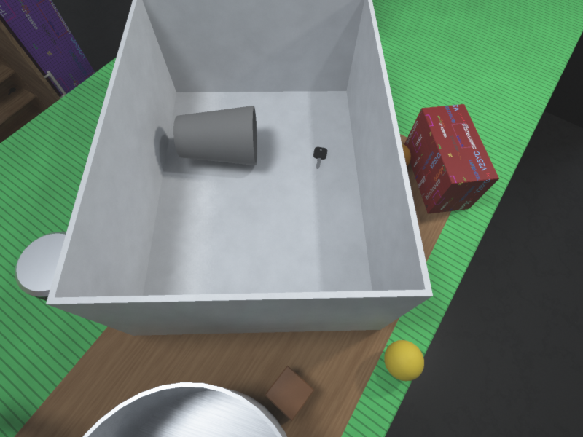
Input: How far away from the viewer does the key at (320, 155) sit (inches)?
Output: 21.0in, roughly.
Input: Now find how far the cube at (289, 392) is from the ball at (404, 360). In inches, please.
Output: My estimate is 5.0in.
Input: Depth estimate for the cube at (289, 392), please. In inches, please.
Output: Maybe 14.2in.
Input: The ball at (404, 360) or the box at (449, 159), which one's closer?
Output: The ball, by the look of it.
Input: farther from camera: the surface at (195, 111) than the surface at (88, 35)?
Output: no
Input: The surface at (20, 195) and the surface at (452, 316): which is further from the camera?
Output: The surface at (452, 316) is deeper.
